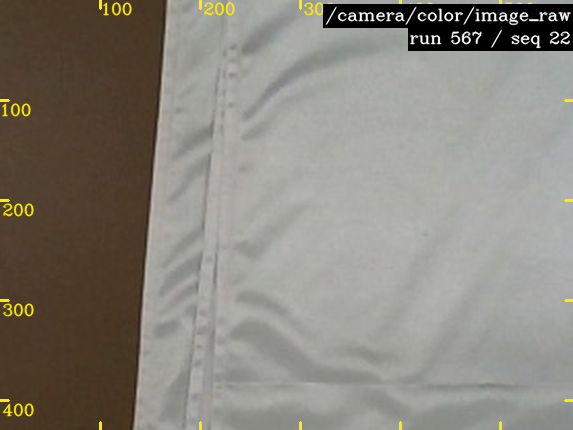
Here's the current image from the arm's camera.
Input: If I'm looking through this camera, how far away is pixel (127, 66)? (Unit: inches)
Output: Approx. 24.6 inches
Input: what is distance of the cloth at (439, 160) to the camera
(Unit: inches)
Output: Approx. 25.4 inches
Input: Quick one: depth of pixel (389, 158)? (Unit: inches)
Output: Approx. 25.2 inches
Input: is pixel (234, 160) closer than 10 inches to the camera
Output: Nope
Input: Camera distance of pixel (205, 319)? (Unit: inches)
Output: Approx. 24.7 inches
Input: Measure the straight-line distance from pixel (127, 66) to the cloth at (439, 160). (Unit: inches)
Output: Approx. 10.0 inches
